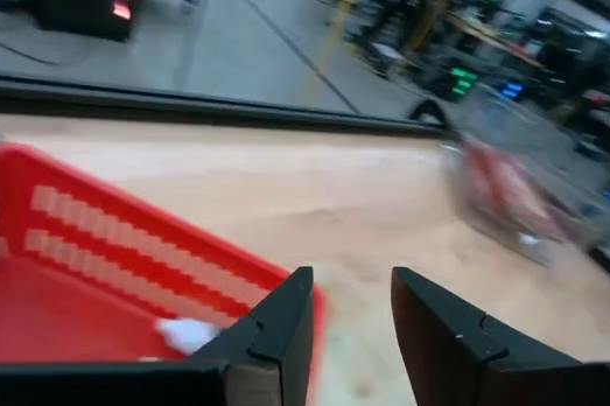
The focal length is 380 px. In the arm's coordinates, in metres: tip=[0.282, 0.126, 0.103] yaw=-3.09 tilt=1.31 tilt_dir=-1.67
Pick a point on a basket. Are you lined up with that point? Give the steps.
Basket: pixel (71, 263)
Spot straight below the gripper: below the picture
Gap right in the picture ≈ -0.090 m
Gap up in the picture ≈ 0.054 m
Picture right, in the arm's axes = (cos(yaw), sin(yaw)) = (cos(-3.09), sin(-3.09)) = (-0.999, -0.052)
Picture up, in the arm's axes = (-sin(yaw), cos(yaw)) = (0.052, -0.999)
Move = gap right × picture right + gap up × picture up = -0.090 × (-0.999, -0.052) + 0.054 × (0.052, -0.999) = (0.093, -0.049) m
Goal = tip + move = (0.282, 0.126) + (0.093, -0.049) = (0.375, 0.077) m
Distance to move = √(0.093² + (-0.049)²) = 0.105 m
Lined up (within 0.02 m)? 0.105 ≥ 0.02, so no
